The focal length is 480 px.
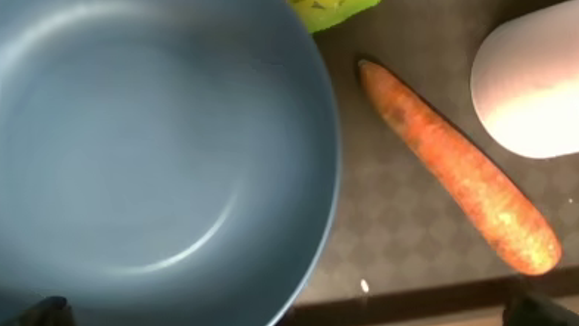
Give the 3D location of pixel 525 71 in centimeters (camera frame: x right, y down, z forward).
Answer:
(10.5, -4.1, 21.2)

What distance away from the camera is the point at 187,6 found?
230 mm

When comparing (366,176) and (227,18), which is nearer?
(227,18)

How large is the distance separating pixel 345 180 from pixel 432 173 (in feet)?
0.153

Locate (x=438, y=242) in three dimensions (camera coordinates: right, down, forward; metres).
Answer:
(0.078, 0.042, 0.253)

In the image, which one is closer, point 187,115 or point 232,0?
point 232,0

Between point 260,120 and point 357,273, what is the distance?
0.094m

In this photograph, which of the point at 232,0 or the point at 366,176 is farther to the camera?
the point at 366,176

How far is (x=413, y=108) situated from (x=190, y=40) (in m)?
0.115

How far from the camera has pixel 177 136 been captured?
23.8cm

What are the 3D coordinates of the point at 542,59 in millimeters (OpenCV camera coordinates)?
(108, -44, 202)

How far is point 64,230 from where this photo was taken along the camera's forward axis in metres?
0.235

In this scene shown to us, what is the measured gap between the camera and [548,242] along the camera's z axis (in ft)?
0.755

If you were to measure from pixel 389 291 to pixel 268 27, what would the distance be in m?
0.147

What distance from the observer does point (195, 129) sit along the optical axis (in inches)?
9.38

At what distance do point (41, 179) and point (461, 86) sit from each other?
0.220 meters

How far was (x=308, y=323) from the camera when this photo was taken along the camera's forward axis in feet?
0.802

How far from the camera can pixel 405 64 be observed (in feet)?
0.827

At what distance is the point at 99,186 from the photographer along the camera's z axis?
0.774 feet

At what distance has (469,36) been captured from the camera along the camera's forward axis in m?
0.254

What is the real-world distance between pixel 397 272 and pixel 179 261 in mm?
112
